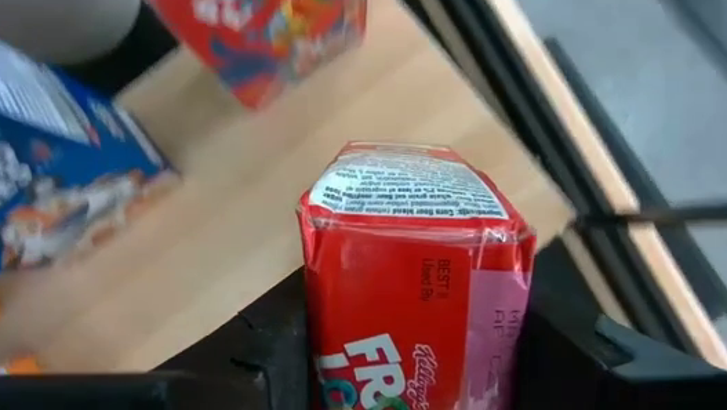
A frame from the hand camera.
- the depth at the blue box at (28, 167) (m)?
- 0.141 m.
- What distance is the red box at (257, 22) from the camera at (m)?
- 0.155 m.
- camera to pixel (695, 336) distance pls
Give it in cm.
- 24.3 cm.
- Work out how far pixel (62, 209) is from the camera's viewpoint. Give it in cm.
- 17.5 cm.
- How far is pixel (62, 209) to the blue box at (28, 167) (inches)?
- 1.5 in.
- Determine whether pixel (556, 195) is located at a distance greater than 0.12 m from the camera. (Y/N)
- Y.
